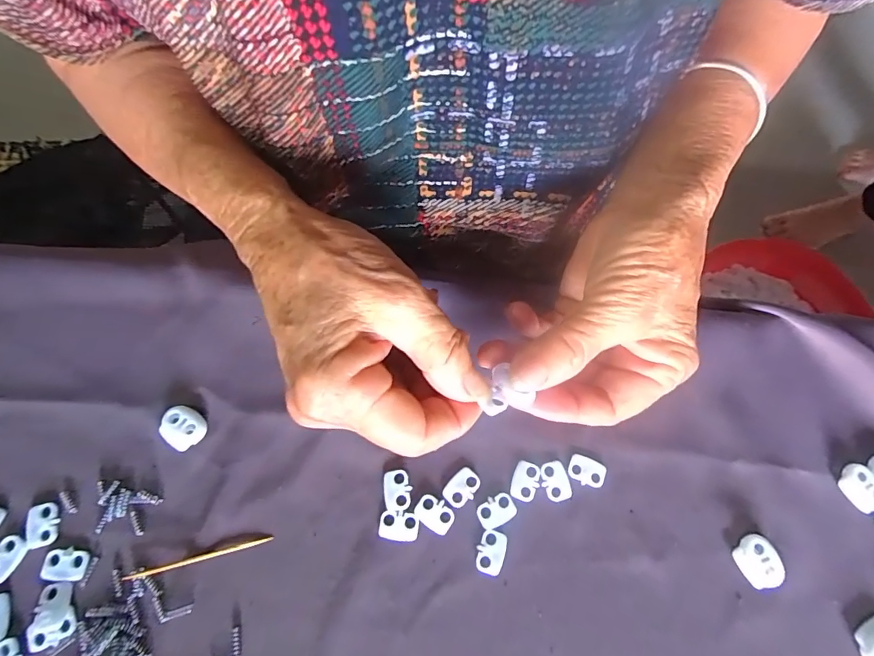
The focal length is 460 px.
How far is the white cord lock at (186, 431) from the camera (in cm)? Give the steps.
Edges: (166, 410), (199, 442)
Actual span ≈ 2.3 cm
Apparent span = √((199 - 166)² + (442 - 410)²) = 46 px
Depth = focal length × actual span / apparent span = 460 × 2.3 / 46 = 23.0 cm
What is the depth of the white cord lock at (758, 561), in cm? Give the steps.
Edges: (742, 537), (778, 586)
Actual span ≈ 2.9 cm
Apparent span = √((778 - 742)² + (586 - 537)²) = 61 px
Depth = focal length × actual span / apparent span = 460 × 2.9 / 61 = 21.9 cm
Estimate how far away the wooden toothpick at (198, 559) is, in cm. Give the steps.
Edges: (121, 578), (273, 535)
Actual span ≈ 7.1 cm
Apparent span = √((273 - 121)² + (578 - 535)²) = 158 px
Depth = focal length × actual span / apparent span = 460 × 7.1 / 158 = 20.7 cm
